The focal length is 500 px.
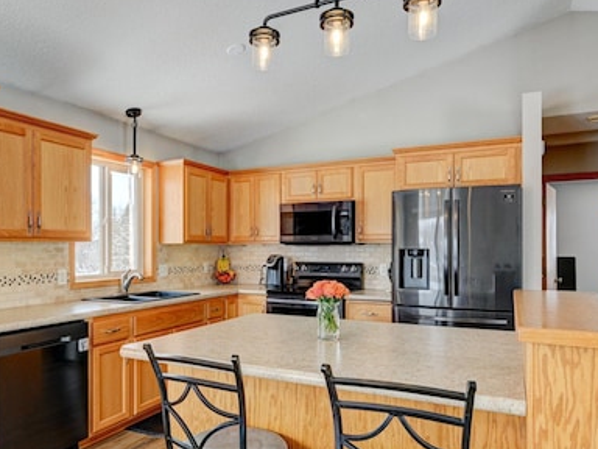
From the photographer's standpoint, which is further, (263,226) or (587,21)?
(263,226)

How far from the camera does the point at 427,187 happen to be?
164 inches

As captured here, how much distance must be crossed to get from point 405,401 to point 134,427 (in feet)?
8.20

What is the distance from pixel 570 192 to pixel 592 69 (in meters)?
3.93

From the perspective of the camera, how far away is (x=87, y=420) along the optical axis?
2992mm

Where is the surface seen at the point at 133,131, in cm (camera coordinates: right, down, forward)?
(-146, -81, 432)

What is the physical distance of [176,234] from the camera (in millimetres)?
4500

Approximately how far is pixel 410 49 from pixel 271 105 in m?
1.26

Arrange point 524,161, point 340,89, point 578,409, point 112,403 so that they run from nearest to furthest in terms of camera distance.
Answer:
point 578,409 < point 112,403 < point 524,161 < point 340,89

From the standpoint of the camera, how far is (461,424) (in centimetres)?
125

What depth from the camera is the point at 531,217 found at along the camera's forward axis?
3.87m

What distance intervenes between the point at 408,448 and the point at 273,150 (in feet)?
12.9

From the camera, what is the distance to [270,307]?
14.6 ft

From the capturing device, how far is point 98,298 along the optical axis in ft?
12.6

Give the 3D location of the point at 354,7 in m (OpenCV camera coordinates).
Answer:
(0.36, -1.43, 3.40)

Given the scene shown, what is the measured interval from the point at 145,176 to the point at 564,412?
157 inches

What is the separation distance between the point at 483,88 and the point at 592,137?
1.41 m

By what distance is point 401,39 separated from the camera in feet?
13.1

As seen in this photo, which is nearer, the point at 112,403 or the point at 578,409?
the point at 578,409

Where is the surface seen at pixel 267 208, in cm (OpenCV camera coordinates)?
(-33, -16, 499)

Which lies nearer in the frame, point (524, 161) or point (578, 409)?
point (578, 409)

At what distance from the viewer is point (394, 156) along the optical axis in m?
4.41

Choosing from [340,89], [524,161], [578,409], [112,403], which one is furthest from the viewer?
[340,89]
